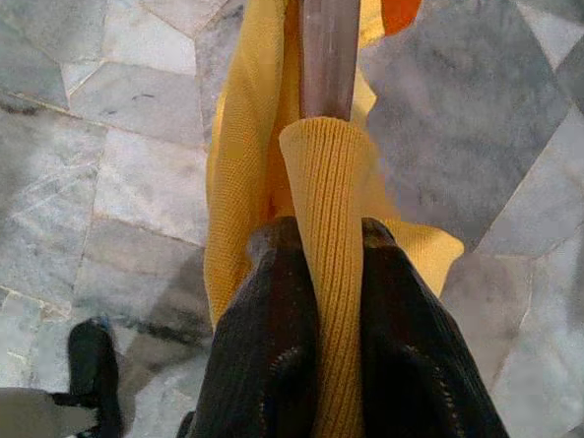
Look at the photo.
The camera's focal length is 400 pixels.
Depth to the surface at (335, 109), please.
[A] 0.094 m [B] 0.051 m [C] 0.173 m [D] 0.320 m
[A]

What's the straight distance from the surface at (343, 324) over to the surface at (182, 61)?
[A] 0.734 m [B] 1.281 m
[A]

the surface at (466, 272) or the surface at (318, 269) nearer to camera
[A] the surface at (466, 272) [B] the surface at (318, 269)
[B]

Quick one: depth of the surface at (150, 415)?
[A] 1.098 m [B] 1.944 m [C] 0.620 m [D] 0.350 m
[C]

